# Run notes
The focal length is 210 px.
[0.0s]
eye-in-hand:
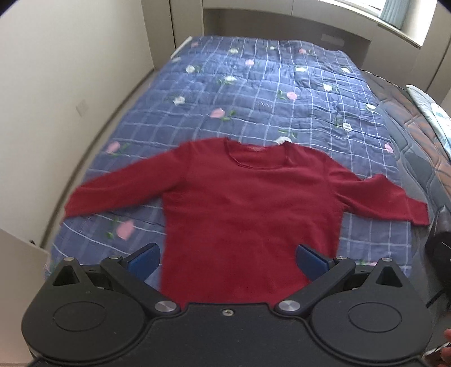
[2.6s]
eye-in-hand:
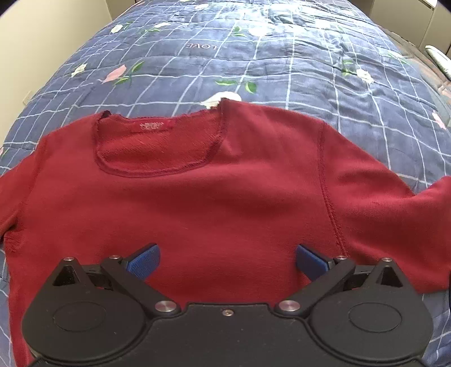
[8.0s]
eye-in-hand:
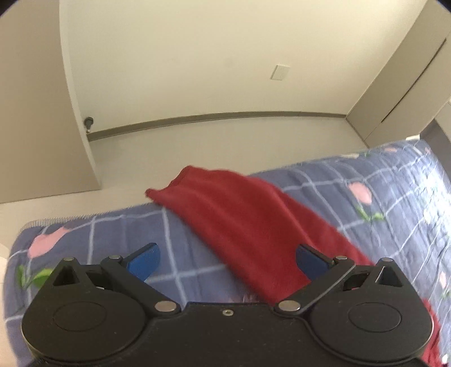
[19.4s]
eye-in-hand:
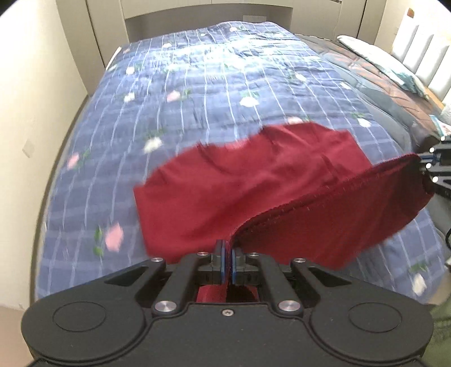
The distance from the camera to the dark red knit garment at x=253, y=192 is 39.7 centimetres.
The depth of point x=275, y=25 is 94.2 centimetres.
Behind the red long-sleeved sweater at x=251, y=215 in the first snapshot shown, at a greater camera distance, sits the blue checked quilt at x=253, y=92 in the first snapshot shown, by 24.0 centimetres.
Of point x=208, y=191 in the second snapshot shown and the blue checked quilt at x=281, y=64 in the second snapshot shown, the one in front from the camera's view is point x=208, y=191 in the second snapshot shown.
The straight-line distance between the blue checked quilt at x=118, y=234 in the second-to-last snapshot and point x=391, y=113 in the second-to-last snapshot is 182.6 centimetres.
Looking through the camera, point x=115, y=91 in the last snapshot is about 62.5 centimetres away.
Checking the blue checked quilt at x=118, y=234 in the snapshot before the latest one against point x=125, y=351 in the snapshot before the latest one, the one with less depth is point x=125, y=351 in the snapshot before the latest one.
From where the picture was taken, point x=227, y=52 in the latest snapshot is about 77.1 centimetres away.
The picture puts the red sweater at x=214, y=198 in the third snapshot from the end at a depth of 18.1 centimetres.
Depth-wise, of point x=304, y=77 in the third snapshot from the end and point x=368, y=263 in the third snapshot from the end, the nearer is point x=368, y=263 in the third snapshot from the end.
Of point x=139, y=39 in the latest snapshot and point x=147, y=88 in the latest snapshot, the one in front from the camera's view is point x=147, y=88 in the latest snapshot.
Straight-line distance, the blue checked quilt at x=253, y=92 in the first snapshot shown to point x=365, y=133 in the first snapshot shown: 43.7 centimetres.
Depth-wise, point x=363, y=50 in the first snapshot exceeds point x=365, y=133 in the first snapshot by 55.4 centimetres.
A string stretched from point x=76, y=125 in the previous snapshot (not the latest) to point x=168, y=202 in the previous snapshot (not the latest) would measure 46.3 centimetres.
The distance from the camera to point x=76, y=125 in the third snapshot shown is 43.5 centimetres.
